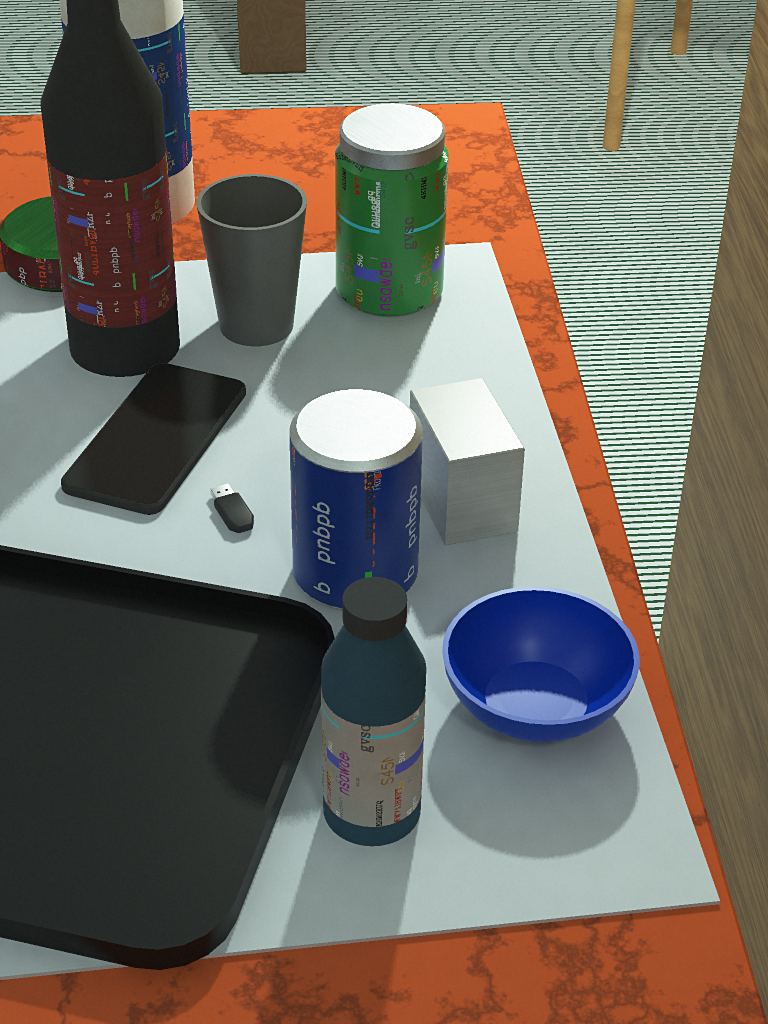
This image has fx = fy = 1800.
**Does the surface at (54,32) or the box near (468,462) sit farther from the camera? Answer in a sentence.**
The surface at (54,32), it's more distant.

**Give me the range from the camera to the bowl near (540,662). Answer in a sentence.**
That's 39.5 inches.

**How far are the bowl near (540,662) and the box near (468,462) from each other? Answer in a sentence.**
That's roughly 5.0 inches.

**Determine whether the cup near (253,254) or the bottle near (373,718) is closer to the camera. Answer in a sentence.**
That would be the bottle.

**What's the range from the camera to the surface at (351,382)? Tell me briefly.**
Roughly 47.8 inches.

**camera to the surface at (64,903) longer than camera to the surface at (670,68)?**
no

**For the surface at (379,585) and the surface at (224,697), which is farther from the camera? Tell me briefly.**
Farther: the surface at (224,697)

